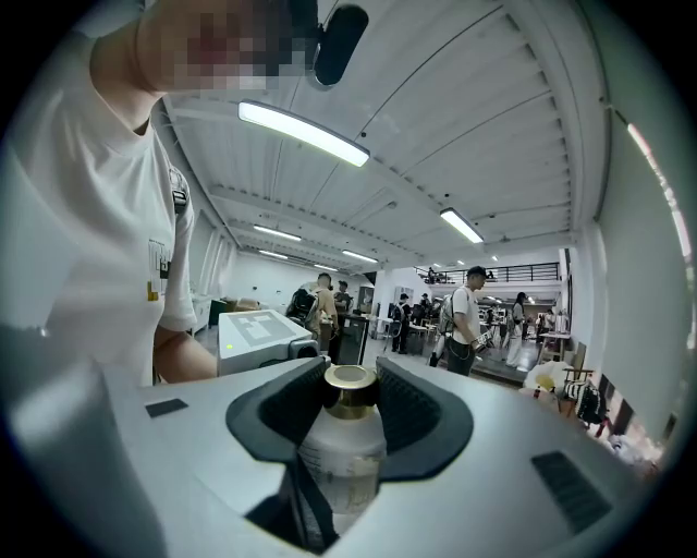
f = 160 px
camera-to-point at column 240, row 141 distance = 1.47 m
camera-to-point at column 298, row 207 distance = 3.13 m
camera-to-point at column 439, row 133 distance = 1.16 m
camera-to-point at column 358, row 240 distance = 3.92 m
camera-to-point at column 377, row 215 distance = 3.00 m
